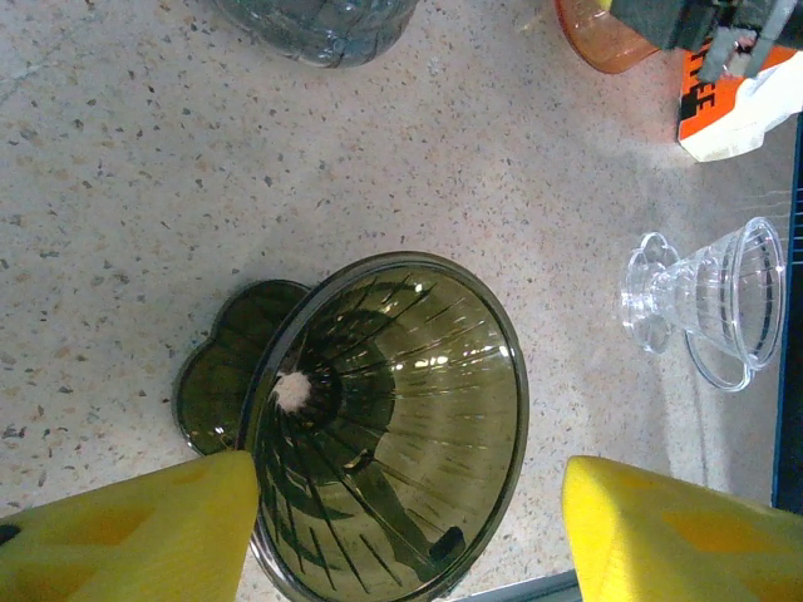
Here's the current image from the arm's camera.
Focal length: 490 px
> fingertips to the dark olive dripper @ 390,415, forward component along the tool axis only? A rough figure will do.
Roughly 9 centimeters ahead of the tips.
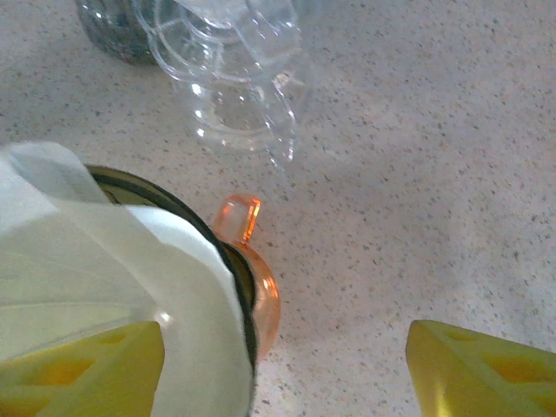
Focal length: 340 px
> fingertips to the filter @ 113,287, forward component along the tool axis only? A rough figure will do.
Roughly 4 centimeters ahead of the tips.
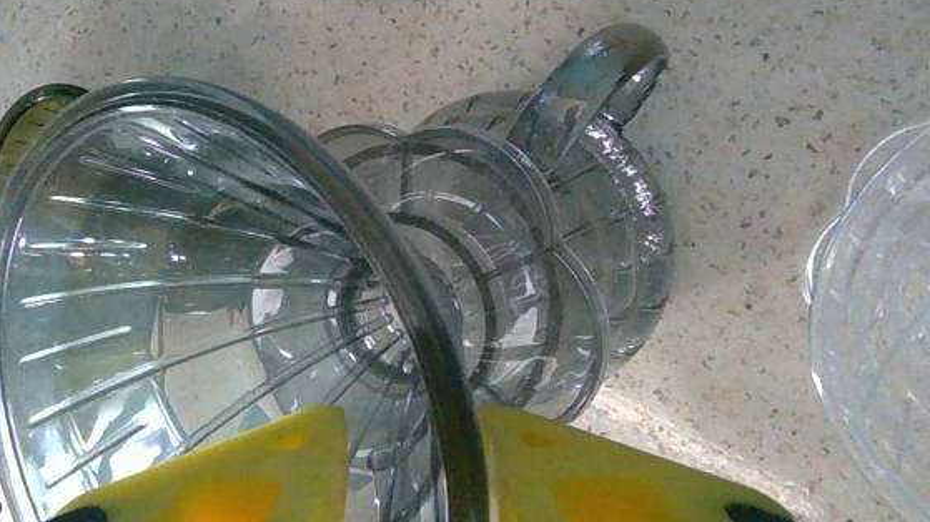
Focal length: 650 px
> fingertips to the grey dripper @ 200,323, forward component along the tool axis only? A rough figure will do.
Roughly 5 centimeters ahead of the tips.
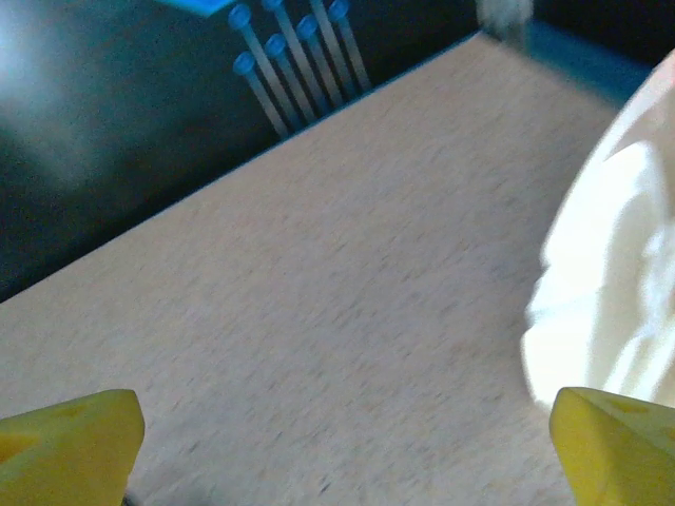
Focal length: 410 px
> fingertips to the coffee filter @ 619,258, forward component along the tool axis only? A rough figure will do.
Roughly 7 centimeters ahead of the tips.
